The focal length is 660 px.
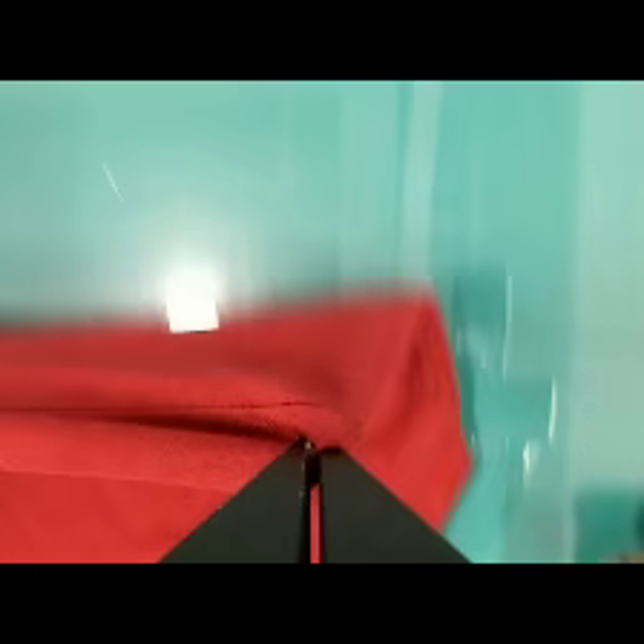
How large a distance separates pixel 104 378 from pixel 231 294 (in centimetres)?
6.3

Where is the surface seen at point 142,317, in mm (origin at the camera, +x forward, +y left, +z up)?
(281, 59, 17)

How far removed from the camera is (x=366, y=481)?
0.446ft

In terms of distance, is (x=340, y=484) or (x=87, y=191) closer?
(x=340, y=484)

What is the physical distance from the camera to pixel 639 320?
0.847 feet

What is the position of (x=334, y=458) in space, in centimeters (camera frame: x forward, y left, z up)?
(15.0, -1.3, -2.3)

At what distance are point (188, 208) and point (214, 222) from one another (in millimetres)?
13

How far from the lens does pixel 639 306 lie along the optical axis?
0.844 feet

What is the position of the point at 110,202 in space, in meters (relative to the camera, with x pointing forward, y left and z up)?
(0.280, 0.072, 0.066)

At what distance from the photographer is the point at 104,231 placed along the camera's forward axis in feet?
0.92

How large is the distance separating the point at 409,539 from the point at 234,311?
176 millimetres

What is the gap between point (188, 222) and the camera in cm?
27.6

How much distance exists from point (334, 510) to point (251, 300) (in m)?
0.16

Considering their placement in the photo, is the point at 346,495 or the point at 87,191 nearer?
the point at 346,495

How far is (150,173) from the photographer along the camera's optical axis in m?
0.28

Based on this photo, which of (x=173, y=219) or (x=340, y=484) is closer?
(x=340, y=484)

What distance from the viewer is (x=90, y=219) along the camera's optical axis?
282mm

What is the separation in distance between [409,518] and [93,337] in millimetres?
191

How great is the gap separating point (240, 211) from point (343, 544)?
186 mm

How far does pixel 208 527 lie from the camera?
116 mm

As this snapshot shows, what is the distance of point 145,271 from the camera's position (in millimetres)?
280
